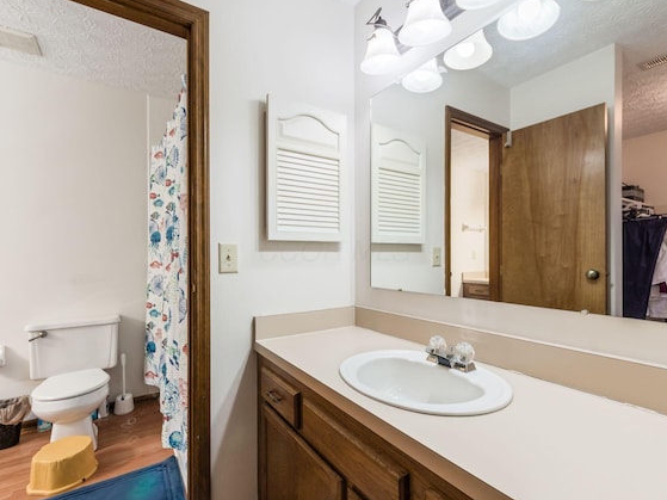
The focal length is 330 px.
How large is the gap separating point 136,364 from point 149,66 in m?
2.16

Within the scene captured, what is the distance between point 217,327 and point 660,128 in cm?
142

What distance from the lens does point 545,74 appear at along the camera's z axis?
3.23 feet

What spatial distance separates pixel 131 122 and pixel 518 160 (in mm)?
2747

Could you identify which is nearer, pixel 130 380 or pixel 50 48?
pixel 50 48

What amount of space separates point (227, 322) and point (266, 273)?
0.81ft

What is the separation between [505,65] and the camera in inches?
42.5

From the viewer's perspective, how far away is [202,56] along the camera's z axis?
1243mm

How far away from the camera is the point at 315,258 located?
1539 mm

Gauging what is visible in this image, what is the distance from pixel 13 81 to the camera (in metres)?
2.22

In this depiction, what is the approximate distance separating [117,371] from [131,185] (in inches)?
56.1

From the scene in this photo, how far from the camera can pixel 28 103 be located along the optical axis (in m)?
2.26

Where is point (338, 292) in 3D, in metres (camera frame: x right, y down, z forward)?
(0.02, 0.21, 1.61)

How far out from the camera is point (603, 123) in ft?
2.81

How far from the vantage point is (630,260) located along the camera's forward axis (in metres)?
0.82

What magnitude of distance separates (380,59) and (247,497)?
186cm

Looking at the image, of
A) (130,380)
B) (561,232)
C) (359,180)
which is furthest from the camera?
(130,380)

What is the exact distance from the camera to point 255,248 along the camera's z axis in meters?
1.38

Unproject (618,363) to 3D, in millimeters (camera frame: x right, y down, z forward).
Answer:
(679, 270, 795)

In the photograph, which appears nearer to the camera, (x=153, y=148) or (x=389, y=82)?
(x=389, y=82)

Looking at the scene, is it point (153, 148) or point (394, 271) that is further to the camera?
point (153, 148)

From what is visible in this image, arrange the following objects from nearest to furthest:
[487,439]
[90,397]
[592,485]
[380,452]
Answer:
[592,485], [487,439], [380,452], [90,397]

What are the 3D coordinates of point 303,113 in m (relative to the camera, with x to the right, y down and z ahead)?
(-0.13, -0.58, 1.44)
